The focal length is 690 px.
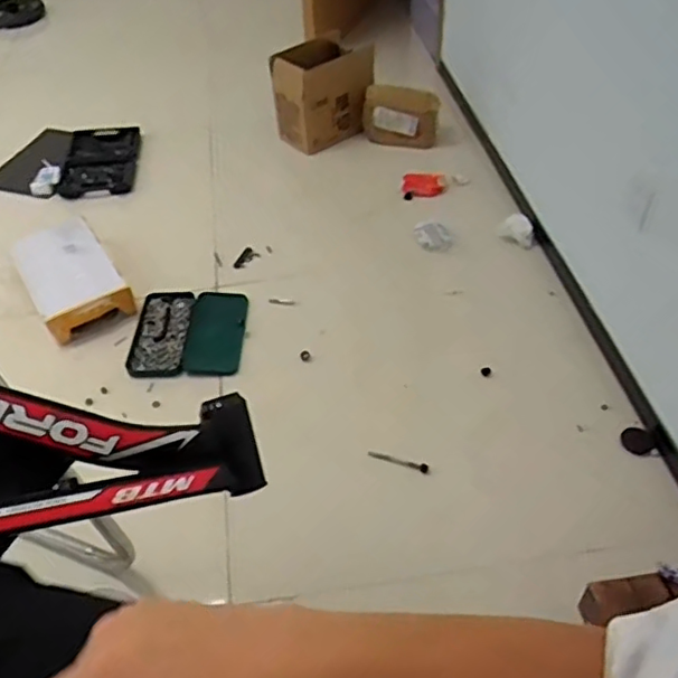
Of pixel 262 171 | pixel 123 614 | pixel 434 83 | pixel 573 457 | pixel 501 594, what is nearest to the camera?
pixel 123 614

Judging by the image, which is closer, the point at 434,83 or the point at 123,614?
the point at 123,614

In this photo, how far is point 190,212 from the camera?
6.063ft

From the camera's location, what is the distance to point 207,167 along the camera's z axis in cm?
189.5

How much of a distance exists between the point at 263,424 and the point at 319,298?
0.41 metres

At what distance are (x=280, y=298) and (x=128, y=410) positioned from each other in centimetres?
42.4

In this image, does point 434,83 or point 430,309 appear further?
point 434,83

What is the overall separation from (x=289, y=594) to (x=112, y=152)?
140.9 cm

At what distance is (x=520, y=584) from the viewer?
1091 millimetres

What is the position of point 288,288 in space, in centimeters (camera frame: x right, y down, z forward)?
(-11.8, -11.8, 160.6)

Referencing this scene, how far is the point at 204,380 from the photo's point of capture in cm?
141.2

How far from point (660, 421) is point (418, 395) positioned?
430 millimetres

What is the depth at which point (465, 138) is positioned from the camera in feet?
6.24

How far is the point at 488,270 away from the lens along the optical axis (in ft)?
5.37

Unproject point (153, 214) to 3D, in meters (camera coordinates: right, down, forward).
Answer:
(-0.504, -0.340, 1.880)

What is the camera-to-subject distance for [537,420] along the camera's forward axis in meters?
1.33

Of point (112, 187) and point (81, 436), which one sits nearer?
point (81, 436)

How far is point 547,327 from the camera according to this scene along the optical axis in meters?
1.49

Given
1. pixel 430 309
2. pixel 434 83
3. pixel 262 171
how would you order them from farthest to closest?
pixel 434 83 → pixel 262 171 → pixel 430 309

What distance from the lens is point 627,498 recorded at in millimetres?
1201

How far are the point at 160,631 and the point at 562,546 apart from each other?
38.32 inches

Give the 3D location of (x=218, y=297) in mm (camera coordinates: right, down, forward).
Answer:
(-274, -95, 1576)

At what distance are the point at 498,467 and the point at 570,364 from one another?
0.948 ft
